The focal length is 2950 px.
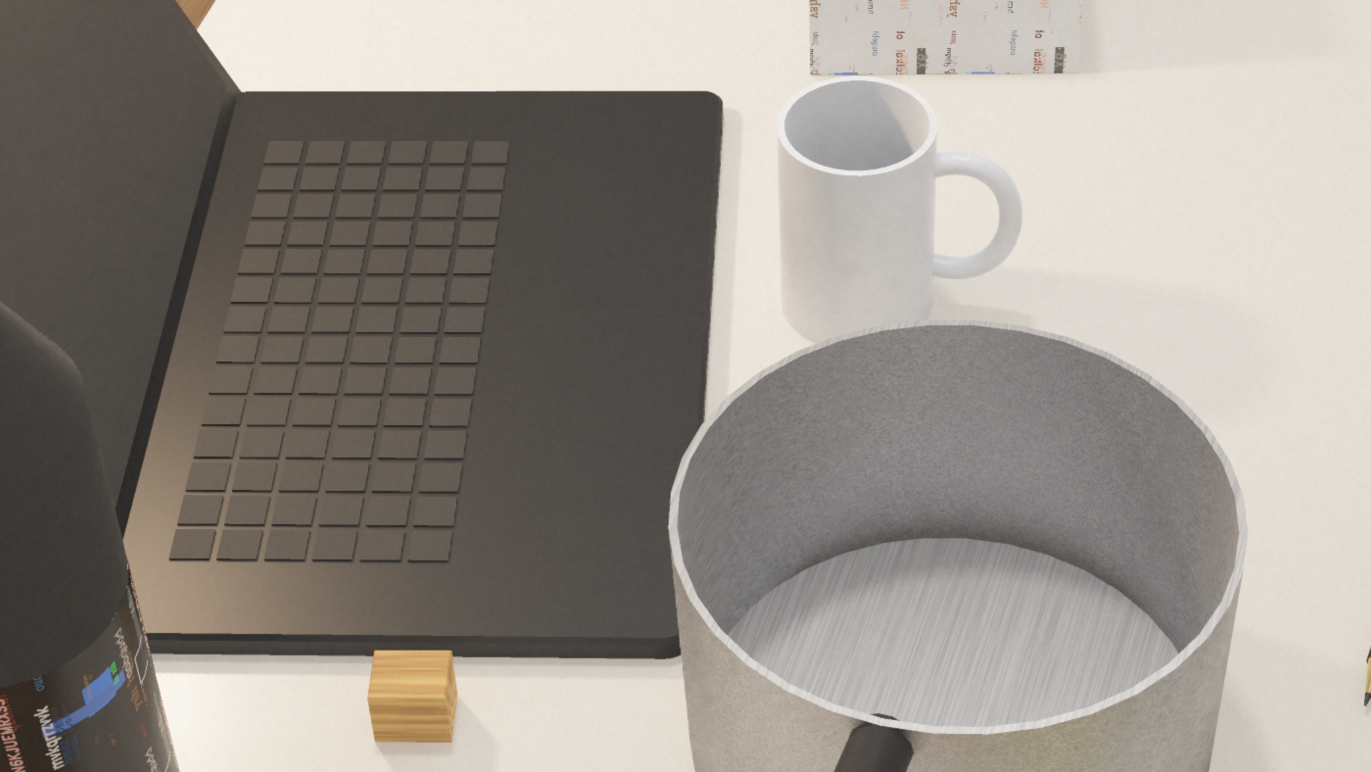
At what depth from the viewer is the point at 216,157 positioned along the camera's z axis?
134.5 cm

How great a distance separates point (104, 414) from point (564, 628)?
0.213 meters

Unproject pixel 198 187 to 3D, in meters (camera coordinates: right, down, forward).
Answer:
(-0.218, -0.089, 1.319)

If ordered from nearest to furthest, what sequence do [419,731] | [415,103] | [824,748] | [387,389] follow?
1. [824,748]
2. [419,731]
3. [387,389]
4. [415,103]

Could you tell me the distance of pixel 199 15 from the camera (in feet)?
9.319

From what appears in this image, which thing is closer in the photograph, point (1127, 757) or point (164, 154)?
point (1127, 757)

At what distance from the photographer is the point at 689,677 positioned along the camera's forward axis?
1.043m

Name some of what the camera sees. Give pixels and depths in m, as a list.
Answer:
- mug (873,217): 1.204 m
- pot (955,561): 1.159 m

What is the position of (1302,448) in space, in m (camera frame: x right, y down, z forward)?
(0.252, 0.025, 1.202)

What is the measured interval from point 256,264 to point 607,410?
7.25 inches

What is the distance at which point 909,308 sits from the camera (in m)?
1.248

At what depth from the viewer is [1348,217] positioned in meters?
1.306

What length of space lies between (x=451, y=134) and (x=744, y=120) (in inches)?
5.37

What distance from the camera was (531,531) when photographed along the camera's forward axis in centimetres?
116.9

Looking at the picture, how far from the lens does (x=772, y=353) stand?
4.123 feet

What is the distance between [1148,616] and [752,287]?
25.1cm

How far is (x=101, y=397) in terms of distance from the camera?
46.85 inches

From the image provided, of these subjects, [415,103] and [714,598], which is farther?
[415,103]
